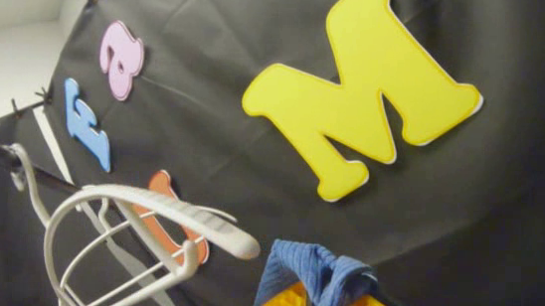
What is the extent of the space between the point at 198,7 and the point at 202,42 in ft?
0.33

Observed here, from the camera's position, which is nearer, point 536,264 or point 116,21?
point 536,264

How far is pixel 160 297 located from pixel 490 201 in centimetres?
109.1

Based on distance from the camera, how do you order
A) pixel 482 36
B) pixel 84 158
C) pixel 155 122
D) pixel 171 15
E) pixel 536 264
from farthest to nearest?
pixel 84 158
pixel 155 122
pixel 171 15
pixel 536 264
pixel 482 36

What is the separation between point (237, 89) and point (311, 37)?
0.642 ft

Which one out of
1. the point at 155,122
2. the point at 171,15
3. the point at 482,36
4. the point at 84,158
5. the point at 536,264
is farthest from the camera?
the point at 84,158

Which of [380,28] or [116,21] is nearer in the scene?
[380,28]

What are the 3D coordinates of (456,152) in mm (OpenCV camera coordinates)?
(287, -1, 438)

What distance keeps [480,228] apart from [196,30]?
73.7 cm

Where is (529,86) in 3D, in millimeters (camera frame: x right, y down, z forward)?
(369, -113, 342)

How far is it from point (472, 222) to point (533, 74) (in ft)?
0.99

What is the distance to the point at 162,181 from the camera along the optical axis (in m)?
0.82

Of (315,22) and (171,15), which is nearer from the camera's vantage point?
(315,22)

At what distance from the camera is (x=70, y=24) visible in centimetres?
96.1

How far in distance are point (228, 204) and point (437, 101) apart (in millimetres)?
500

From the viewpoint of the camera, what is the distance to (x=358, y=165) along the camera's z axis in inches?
20.84

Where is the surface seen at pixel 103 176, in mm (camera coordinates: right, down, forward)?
(-603, 91, 1016)

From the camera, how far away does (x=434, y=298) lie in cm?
53.2

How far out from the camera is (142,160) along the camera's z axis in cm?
85.7

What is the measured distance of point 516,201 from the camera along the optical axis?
1.342 ft

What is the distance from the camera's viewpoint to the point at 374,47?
45.5 centimetres

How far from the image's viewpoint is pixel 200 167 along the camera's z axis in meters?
0.73

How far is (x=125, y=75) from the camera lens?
818 mm
